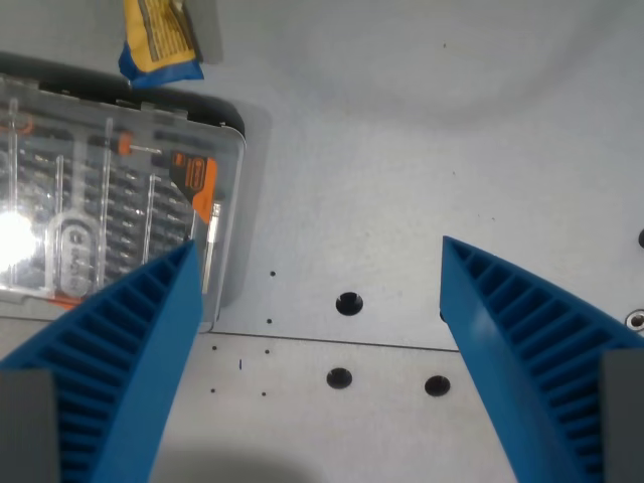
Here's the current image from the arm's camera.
Euclidean distance pixel 27,384 to pixel 215,138 (millimeters) = 260
camera-to-pixel 253,35 distance (millimeters) = 333
estimated depth of pixel 493,138 (millimeters) = 357
pixel 27,384/pixel 92,78 closer to camera = pixel 27,384
pixel 627,177 depth (from camera) (millimeters) = 368
3D distance between pixel 253,35 and pixel 92,78 (millimeters) = 93
